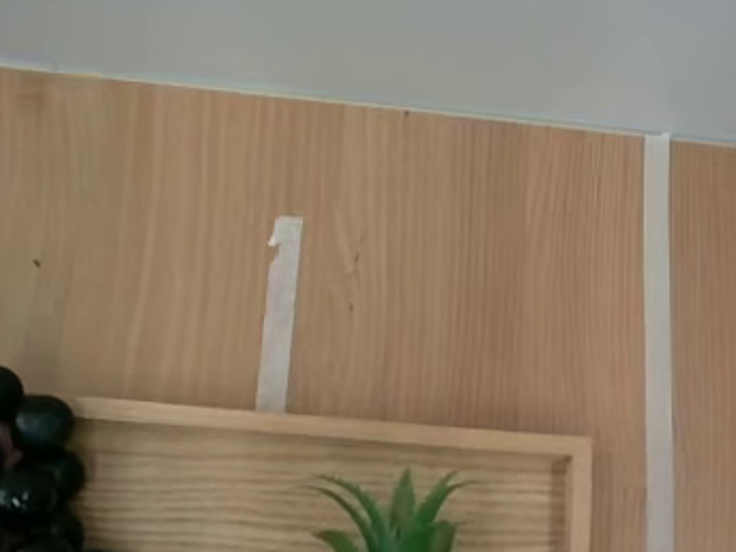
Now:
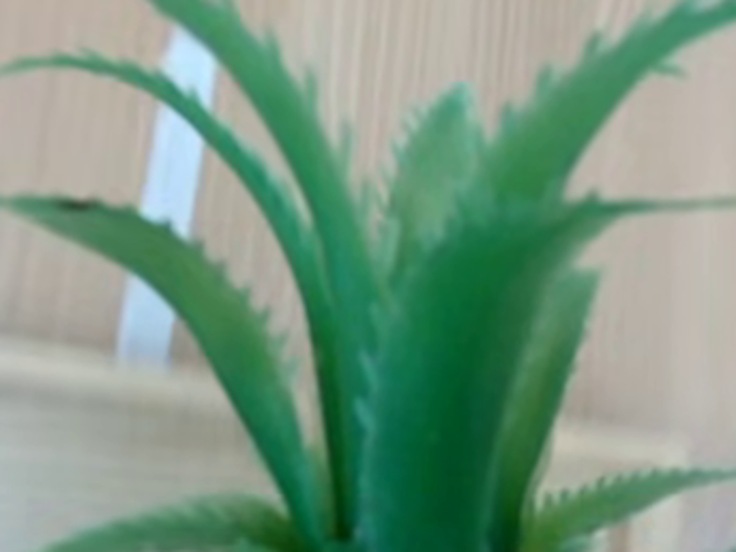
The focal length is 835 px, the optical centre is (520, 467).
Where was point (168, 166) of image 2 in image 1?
[278, 297]
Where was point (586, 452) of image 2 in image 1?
[533, 446]
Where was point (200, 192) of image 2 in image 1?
[297, 314]
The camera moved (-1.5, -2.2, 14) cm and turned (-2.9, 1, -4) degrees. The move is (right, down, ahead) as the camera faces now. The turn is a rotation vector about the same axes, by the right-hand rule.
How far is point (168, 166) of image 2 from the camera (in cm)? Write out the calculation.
Same point in image 1: (278, 297)
Lens distortion: small
With the camera's turn undone = (278, 297) rotated by (2.9, -1, 4) degrees = (273, 234)
Shift in x = 273 - 168 = 105 px
Pixels from centre = 273 - 520 = -247 px
Depth = (focal length × move right - pixels from centre × move ahead) / shift = (835 × (-1.5) - (-247) × 14) / 105 = (-1252.5 - (-3458)) / 105 = 2205.5 / 105 = 21.0 cm
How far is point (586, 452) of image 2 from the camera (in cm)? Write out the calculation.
Same point in image 1: (533, 446)
Lens distortion: small
With the camera's turn undone = (533, 446) rotated by (2.9, -1, 4) degrees = (521, 404)
Shift in x = 521 - 586 = -65 px
Pixels from centre = 521 - 520 = 1 px
Depth = (focal length × move right - pixels from centre × move ahead) / shift = (835 × (-1.5) - 1 × 14) / (-65) = (-1252.5 - 14) / (-65) = -1266.5 / (-65) = 19.5 cm
